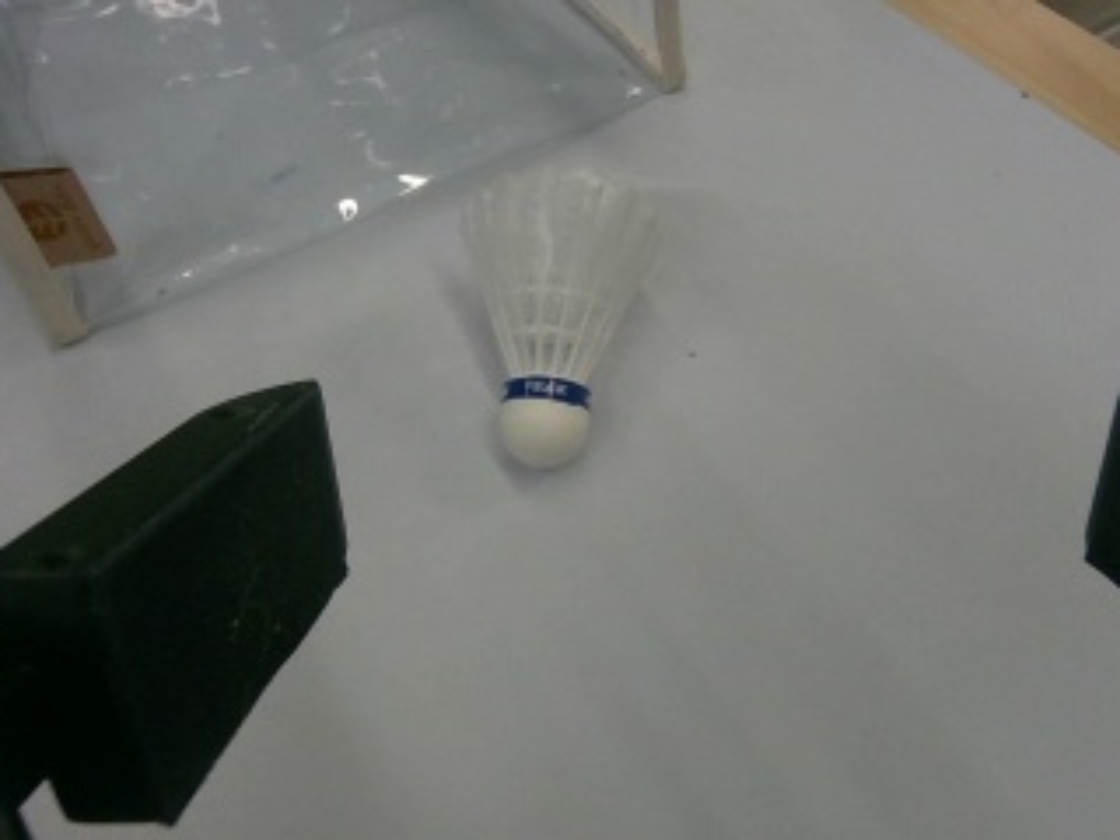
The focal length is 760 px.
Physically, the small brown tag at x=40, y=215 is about 2.8 cm in length.
